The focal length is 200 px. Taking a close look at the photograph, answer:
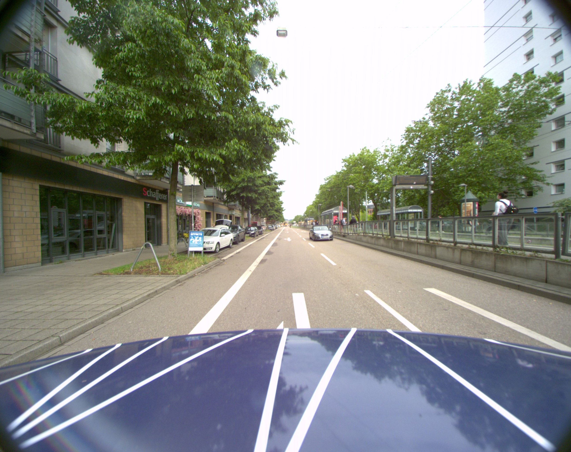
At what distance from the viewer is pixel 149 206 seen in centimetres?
1359

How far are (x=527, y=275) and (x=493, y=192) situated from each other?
32.7 metres

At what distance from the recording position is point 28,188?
6.96 meters

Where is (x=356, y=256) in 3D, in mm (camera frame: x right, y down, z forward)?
(3447, 1393, 9922)

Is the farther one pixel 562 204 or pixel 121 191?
pixel 562 204

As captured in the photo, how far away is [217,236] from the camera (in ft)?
44.1

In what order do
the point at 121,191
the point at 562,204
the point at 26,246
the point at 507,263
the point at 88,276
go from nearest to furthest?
the point at 507,263 < the point at 88,276 < the point at 26,246 < the point at 121,191 < the point at 562,204

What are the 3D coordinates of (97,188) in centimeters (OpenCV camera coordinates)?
(-882, -185, 934)

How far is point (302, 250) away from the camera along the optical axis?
12905 mm

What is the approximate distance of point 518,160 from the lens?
24974 mm

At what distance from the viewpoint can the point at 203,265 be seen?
321 inches

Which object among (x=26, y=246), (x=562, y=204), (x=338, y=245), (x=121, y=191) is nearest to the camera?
(x=26, y=246)

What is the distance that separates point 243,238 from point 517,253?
16969mm

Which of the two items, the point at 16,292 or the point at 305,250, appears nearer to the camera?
the point at 16,292

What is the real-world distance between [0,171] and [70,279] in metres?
3.98

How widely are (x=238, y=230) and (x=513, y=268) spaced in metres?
16.1

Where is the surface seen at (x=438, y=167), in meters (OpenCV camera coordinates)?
(23.71, -9.47, 31.24)

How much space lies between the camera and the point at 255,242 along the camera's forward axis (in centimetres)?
2040

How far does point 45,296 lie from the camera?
472cm

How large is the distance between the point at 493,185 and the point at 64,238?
41675 millimetres

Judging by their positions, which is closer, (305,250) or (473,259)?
(473,259)

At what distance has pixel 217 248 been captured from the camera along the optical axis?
11.8 meters

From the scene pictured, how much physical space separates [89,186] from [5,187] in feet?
8.54
